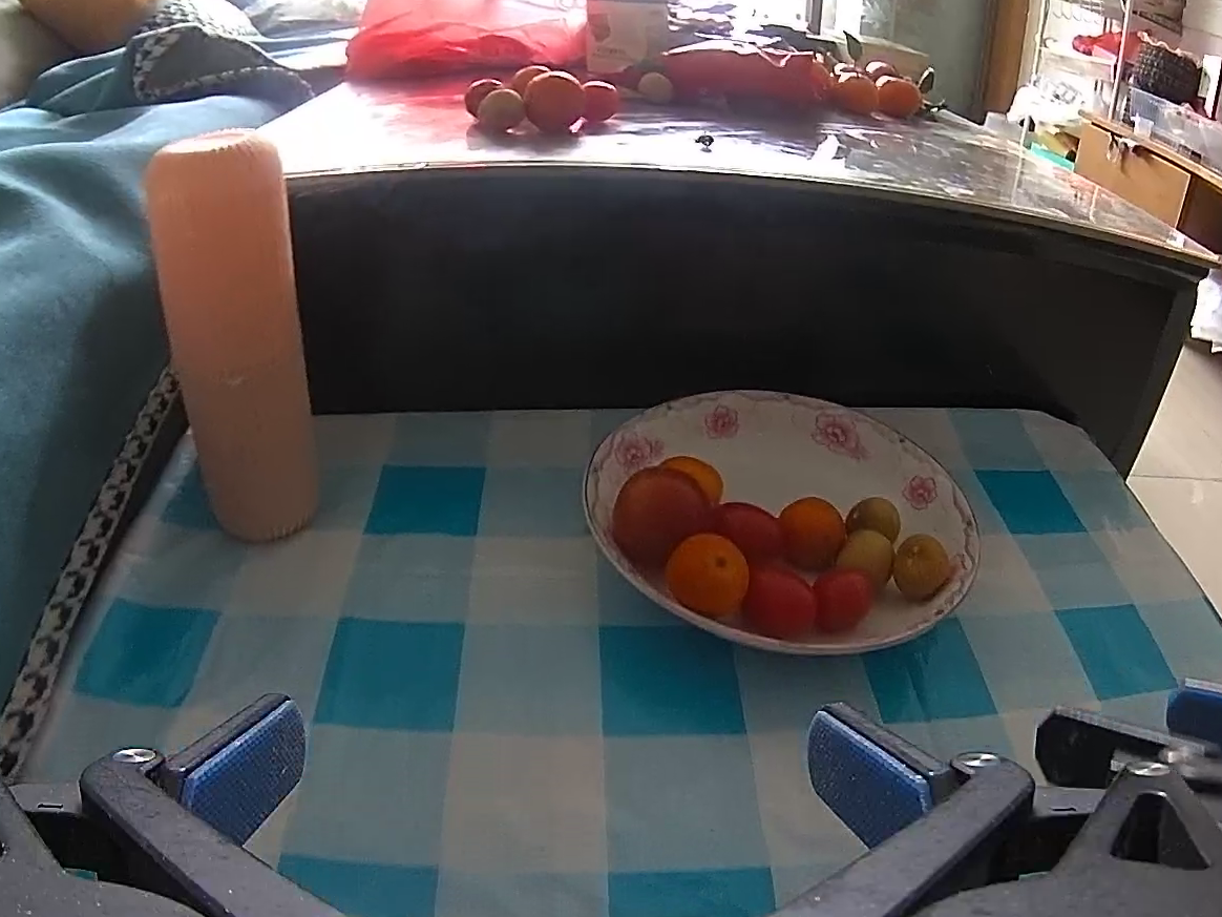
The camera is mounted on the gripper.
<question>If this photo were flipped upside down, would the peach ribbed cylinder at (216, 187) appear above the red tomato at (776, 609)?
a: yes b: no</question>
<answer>b: no</answer>
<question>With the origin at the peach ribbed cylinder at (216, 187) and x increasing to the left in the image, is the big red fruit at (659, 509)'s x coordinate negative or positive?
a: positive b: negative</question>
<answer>b: negative</answer>
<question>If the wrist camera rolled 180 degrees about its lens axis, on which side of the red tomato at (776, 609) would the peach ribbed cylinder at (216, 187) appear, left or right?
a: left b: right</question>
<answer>b: right</answer>
